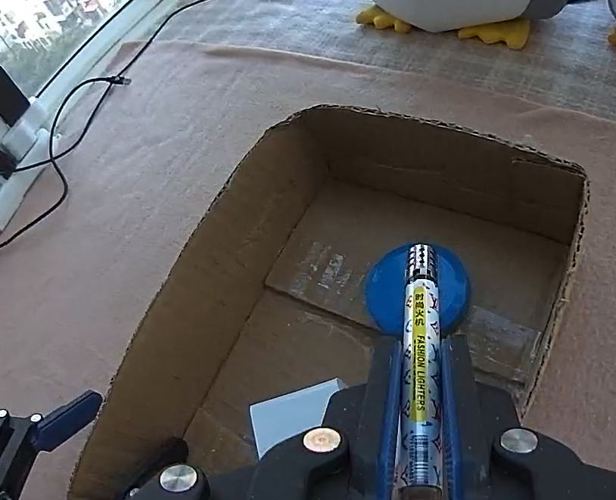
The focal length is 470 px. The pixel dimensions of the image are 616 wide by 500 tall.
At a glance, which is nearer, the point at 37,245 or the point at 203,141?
the point at 203,141

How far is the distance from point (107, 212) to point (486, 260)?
0.308 m

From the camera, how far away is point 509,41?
295 mm

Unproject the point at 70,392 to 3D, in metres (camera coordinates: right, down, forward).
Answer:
(-0.180, 0.103, 0.302)

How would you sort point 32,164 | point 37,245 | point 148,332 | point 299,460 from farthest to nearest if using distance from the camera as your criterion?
1. point 32,164
2. point 37,245
3. point 148,332
4. point 299,460

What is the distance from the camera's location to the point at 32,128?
461 millimetres

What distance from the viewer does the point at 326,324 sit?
0.243m

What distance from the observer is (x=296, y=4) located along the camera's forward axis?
17.15 inches

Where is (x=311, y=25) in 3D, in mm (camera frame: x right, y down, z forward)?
(-5, -209, 404)

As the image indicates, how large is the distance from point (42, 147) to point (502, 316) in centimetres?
49.9

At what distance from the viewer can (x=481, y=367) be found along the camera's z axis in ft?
0.645

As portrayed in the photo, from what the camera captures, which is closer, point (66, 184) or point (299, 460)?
point (299, 460)

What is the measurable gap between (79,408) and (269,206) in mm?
173

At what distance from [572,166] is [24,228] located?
1.550 ft

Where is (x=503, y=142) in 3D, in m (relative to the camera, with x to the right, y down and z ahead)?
(0.082, -0.046, 0.182)

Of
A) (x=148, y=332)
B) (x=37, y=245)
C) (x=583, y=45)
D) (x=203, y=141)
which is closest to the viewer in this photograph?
(x=148, y=332)

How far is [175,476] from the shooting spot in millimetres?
74

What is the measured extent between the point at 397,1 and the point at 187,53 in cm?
24.3

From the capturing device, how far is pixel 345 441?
0.264 ft

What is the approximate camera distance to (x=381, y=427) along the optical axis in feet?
0.281

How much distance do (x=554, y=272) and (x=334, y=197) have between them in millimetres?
135

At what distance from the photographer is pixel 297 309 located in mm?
255

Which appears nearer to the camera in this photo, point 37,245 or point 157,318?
point 157,318
